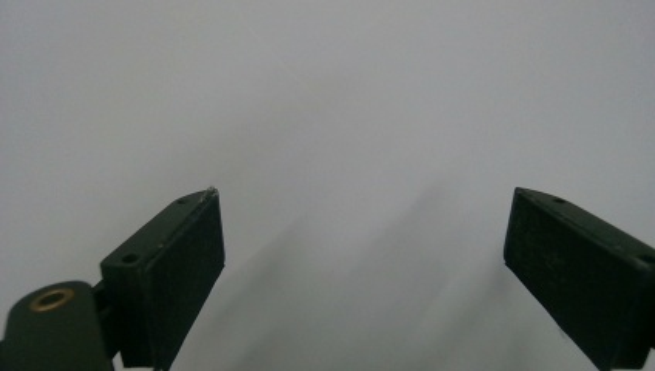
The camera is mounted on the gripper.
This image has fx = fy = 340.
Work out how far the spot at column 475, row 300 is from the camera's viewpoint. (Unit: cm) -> Approximately 11.3 centimetres.
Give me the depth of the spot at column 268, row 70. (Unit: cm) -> That's 16.9 centimetres.
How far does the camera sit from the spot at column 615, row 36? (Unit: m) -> About 0.166 metres from the camera.
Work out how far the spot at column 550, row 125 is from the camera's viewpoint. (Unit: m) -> 0.144 metres from the camera.
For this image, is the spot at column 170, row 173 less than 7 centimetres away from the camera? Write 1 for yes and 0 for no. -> 0
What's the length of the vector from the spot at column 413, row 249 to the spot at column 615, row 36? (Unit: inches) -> Roughly 6.1 inches.
